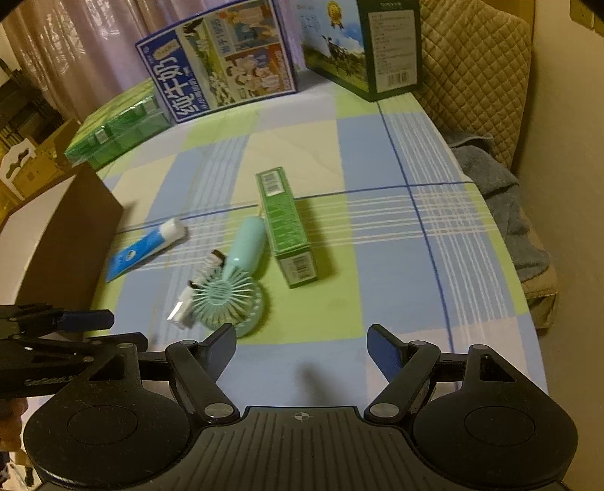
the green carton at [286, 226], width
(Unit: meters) 0.031 meters, roughly.
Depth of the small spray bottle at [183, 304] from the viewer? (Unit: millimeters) Maybe 261 millimeters.
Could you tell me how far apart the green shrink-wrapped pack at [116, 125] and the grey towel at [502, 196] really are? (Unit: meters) That's roughly 0.908 meters.
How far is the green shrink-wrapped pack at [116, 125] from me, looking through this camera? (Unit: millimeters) The camera is 469 millimeters from the green shrink-wrapped pack at [116, 125].
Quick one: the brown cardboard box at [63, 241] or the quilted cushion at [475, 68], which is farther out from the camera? The quilted cushion is more distant.
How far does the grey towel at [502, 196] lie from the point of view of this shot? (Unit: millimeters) Roughly 547 millimeters from the viewpoint.
